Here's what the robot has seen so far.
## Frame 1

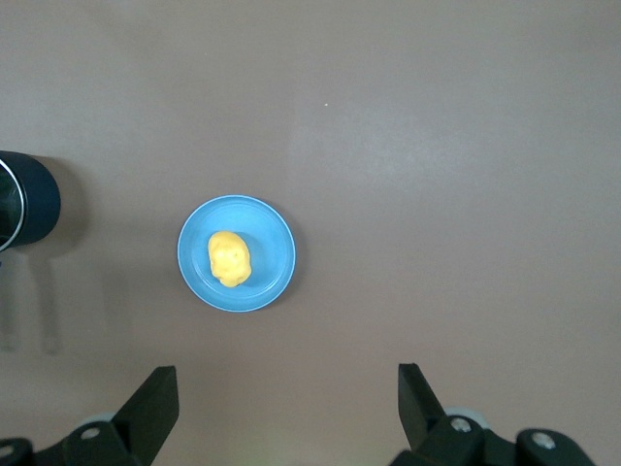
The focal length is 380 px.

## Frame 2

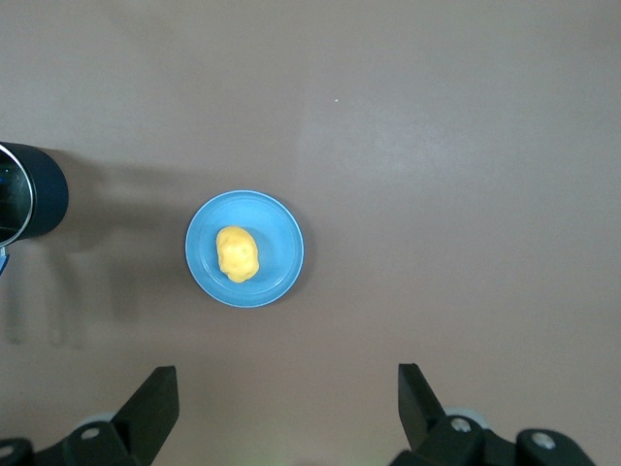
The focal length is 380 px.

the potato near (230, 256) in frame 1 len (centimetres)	8.9
